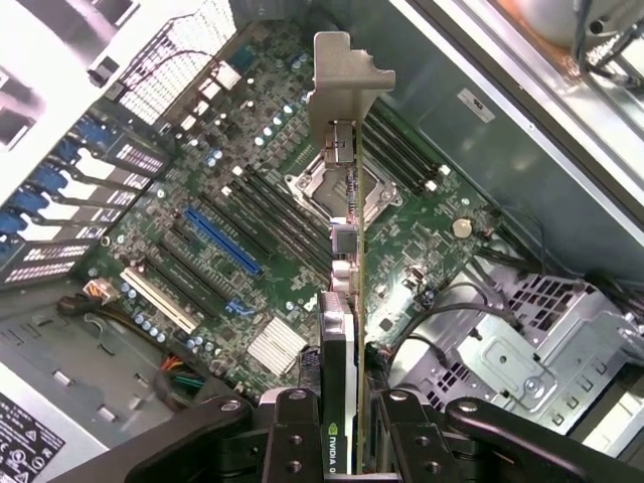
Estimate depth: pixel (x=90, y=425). It's about 24.8 cm away.
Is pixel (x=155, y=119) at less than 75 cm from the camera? Yes
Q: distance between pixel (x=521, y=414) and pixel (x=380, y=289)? 16.1 cm
